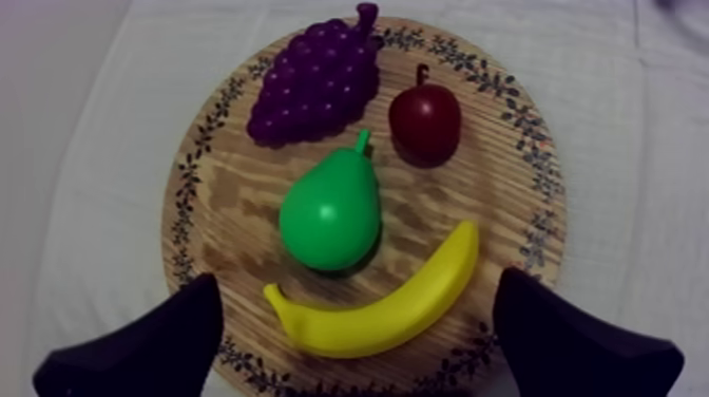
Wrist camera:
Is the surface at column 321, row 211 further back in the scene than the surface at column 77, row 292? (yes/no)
no
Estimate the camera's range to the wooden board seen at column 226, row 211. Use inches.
~13.2 inches
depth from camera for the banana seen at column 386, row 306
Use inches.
~9.8 inches
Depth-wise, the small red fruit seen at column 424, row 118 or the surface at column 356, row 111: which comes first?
the small red fruit seen at column 424, row 118
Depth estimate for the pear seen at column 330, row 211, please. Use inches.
~9.8 inches
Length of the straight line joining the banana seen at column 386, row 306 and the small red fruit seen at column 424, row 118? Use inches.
~4.8 inches
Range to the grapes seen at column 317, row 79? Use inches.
~11.2 inches
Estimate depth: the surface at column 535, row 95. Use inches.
~11.3 inches
